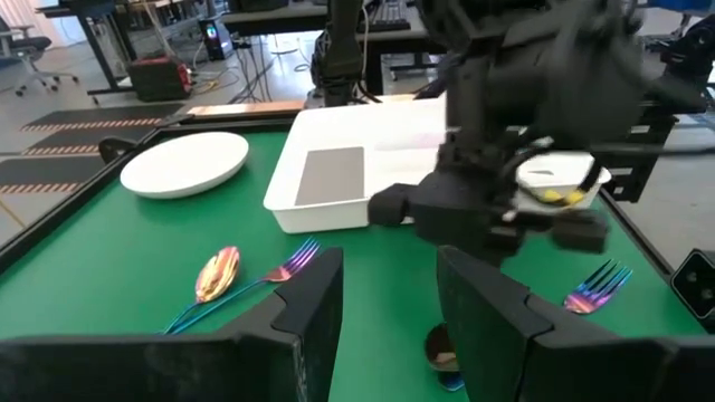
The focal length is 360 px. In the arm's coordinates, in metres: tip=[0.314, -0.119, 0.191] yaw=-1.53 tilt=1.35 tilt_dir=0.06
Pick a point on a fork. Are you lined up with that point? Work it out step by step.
Fork: at (594, 292)
Where the gripper would land if lowered straight down: below the image
Error right in the image ≈ 0.197 m
Error up in the image ≈ 0.159 m
Image right, in the arm's axes = (cos(yaw), sin(yaw)) = (cos(-1.53), sin(-1.53)) = (0.041, -0.999)
Image up, in the arm's axes = (-sin(yaw), cos(yaw)) = (0.999, 0.041)
Move = error right · image right + error up · image up = 0.197 · (0.041, -0.999) + 0.159 · (0.999, 0.041) = (0.167, -0.190) m
New position = tip + move = (0.314, -0.119) + (0.167, -0.190) = (0.481, -0.309) m
Length of the move = √(0.167² + (-0.190)²) = 0.253 m
Lined up (within 0.02 m)? 0.253 ≥ 0.02, so no
